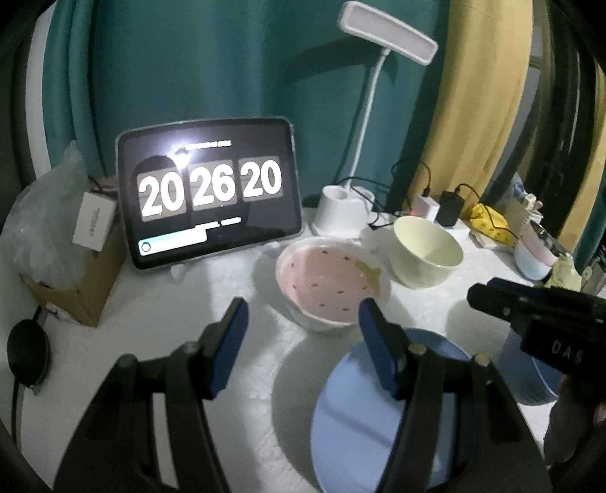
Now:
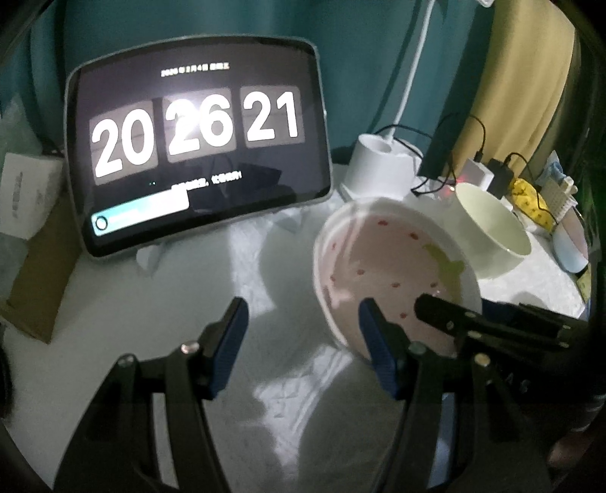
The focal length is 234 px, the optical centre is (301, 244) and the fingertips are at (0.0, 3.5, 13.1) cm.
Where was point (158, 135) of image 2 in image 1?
[186, 191]
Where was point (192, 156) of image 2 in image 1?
[208, 207]
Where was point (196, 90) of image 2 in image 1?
[210, 161]
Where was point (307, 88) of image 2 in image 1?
[284, 157]
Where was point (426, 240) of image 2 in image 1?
[355, 260]
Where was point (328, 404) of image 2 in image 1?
[289, 367]
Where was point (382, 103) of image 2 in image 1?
[342, 159]
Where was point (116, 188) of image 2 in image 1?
[157, 224]
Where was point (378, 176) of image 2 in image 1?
[337, 217]
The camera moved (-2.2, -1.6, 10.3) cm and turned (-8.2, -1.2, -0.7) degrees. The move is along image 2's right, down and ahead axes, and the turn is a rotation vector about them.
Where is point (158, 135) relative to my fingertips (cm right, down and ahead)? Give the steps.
Match in image 1: (186, 191)
Lens distortion: too large to triangulate
Estimated depth ≈ 14.5 cm
Right of the camera ≈ -11.3 cm
Down from the camera ≈ -8.7 cm
Offset = (right, down, depth) - fingertips = (-11.3, -8.7, 14.5) - (0.0, 3.5, 13.1) = (-11.3, -12.2, 1.4) cm
Between the fingers? no
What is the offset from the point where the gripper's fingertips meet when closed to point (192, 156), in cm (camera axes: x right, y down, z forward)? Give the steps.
Match in image 1: (208, 207)
Lens distortion: too large to triangulate
Estimated depth ≈ 16.5 cm
Right of the camera ≈ -8.8 cm
Down from the camera ≈ -7.2 cm
Offset = (right, down, depth) - fingertips = (-8.8, -7.2, 16.5) - (0.0, 3.5, 13.1) = (-8.8, -10.7, 3.4) cm
Between the fingers? no
